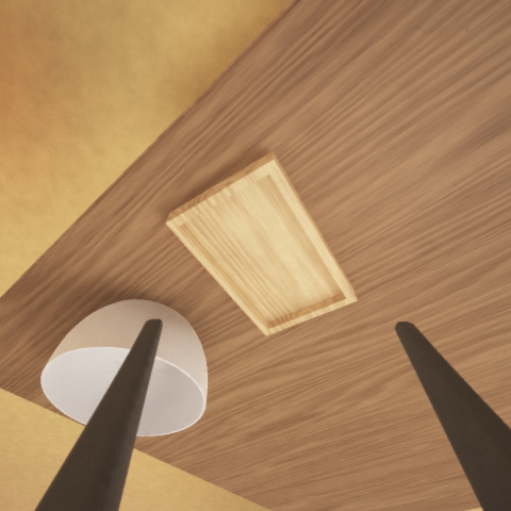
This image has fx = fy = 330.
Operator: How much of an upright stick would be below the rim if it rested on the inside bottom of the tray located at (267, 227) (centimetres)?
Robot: 1.1 centimetres
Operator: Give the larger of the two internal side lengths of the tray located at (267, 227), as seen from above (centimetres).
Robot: 16.5 centimetres
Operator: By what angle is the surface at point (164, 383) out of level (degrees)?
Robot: 67 degrees
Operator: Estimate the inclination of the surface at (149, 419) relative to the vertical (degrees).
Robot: 3 degrees
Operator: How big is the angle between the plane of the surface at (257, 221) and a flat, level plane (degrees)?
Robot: 0 degrees
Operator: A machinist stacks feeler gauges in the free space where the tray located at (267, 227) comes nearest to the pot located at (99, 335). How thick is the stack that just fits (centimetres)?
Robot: 6.3 centimetres
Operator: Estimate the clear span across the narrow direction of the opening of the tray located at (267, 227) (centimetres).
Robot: 9.5 centimetres
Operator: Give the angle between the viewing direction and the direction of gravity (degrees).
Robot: 37 degrees
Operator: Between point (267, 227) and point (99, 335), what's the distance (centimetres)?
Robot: 19.1 centimetres
